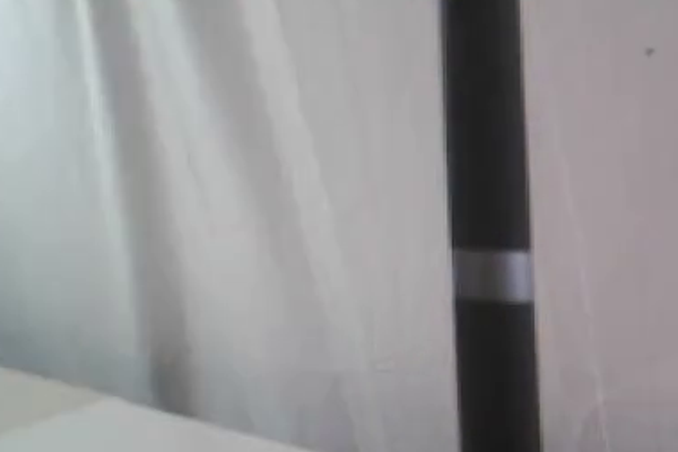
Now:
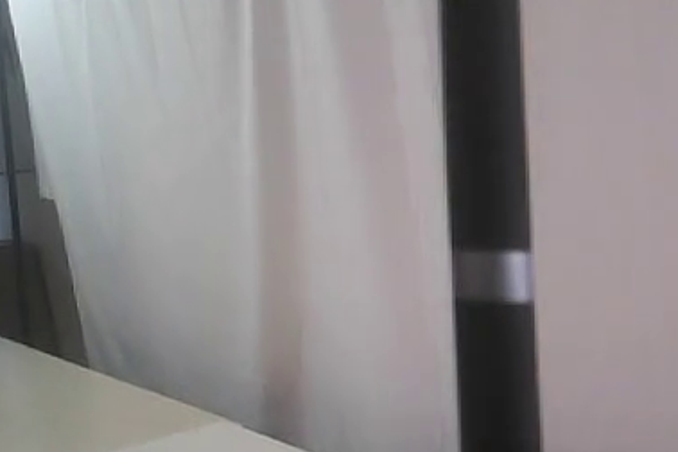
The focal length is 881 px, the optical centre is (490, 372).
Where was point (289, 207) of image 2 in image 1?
[154, 171]
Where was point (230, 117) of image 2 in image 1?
[79, 79]
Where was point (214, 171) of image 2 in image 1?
[69, 138]
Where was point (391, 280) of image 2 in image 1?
[269, 241]
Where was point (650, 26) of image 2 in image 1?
out of view
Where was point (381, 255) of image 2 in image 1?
[255, 215]
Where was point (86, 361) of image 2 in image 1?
out of view
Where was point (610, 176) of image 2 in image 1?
hidden
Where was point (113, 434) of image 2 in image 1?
out of view
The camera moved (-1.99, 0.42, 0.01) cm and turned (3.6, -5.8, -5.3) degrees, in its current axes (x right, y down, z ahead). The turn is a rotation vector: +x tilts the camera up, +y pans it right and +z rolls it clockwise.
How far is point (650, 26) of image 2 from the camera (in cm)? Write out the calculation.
Same point in image 1: out of view, so can't triangulate
Depth by eye ≈ 69.5 cm
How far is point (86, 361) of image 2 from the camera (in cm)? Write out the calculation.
Same point in image 1: out of view, so can't triangulate
Depth by eye ≈ 210.3 cm
